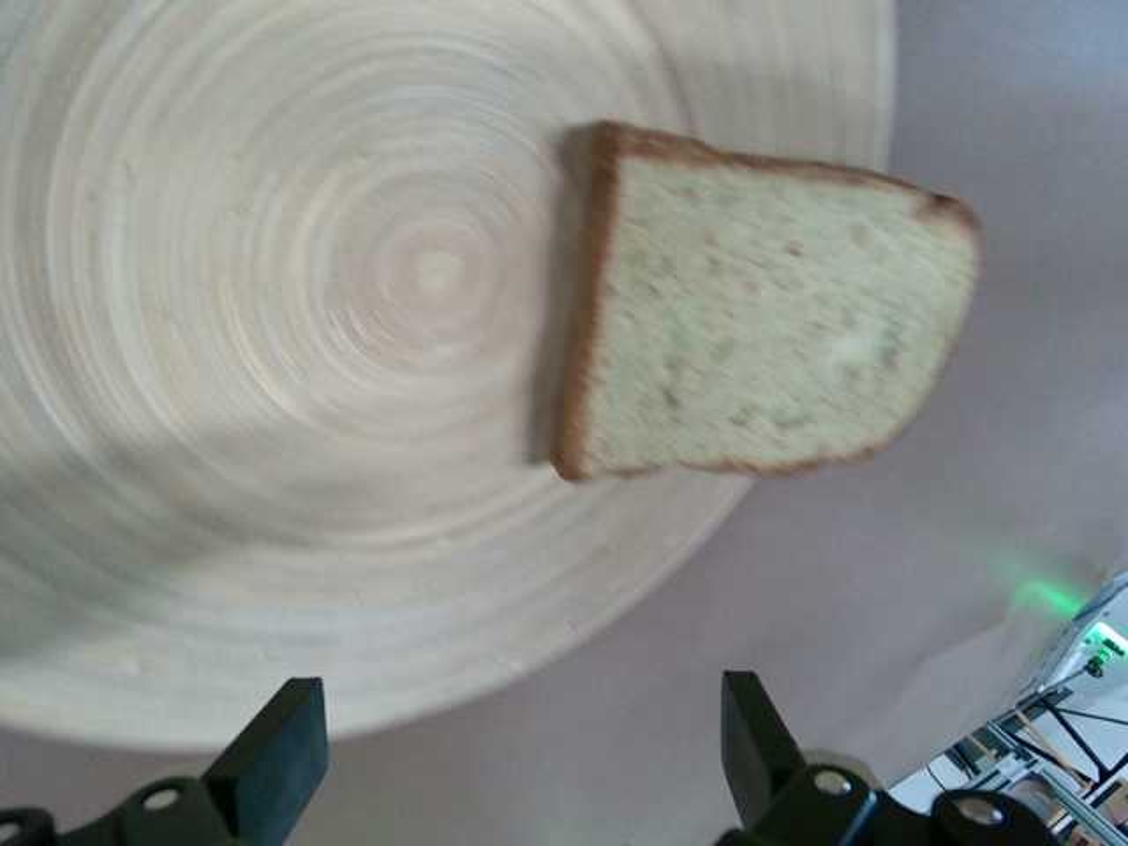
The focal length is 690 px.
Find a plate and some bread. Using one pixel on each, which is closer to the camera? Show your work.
Plate: at (265, 353), depth ≈ 19.3 cm
Bread: at (760, 326), depth ≈ 23.0 cm
Comparison: 19.3 < 23.0
Closer to the camera: plate
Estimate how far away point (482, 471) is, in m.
0.26
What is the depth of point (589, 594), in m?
0.34
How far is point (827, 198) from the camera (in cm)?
21.3
